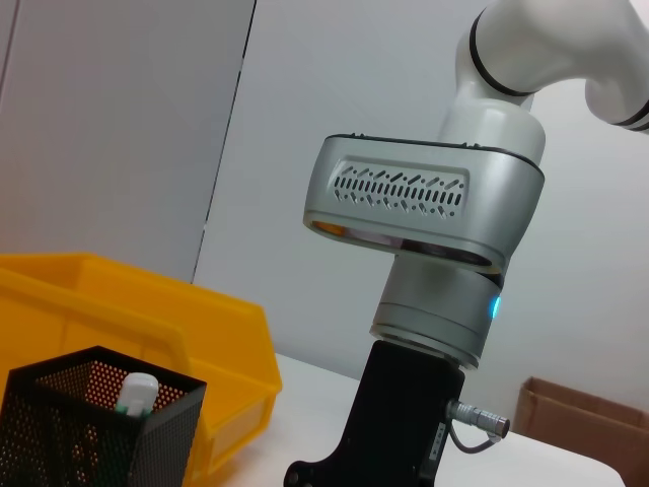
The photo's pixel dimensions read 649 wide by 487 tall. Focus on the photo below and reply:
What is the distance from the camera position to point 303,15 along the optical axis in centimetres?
88.3

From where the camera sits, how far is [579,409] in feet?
7.769

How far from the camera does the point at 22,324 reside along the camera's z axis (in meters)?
0.433

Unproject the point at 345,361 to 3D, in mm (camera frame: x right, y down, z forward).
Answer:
(38, 159, 855)

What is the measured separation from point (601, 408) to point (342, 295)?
2.051m

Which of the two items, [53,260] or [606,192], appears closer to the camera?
[53,260]

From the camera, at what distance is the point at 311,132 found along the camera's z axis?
876 mm

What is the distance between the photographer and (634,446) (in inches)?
90.25

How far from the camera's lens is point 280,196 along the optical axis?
2.900 ft

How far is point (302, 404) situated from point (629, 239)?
2.175 meters

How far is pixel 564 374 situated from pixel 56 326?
8.040 ft

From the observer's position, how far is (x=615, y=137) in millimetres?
2429

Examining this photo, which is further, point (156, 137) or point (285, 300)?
point (285, 300)

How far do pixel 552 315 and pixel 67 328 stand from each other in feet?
7.836

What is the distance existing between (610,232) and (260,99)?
200.2 cm

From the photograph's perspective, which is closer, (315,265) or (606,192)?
(315,265)

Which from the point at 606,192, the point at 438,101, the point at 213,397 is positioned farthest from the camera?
the point at 606,192

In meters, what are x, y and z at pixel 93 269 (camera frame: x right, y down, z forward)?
(-0.201, 0.021, 0.559)

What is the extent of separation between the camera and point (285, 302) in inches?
34.56

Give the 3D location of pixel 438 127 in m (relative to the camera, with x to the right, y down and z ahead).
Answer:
(0.162, -0.161, 0.834)

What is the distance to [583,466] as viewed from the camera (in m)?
0.697

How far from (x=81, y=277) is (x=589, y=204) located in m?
2.304

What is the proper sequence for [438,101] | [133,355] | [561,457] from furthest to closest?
[438,101] > [561,457] > [133,355]
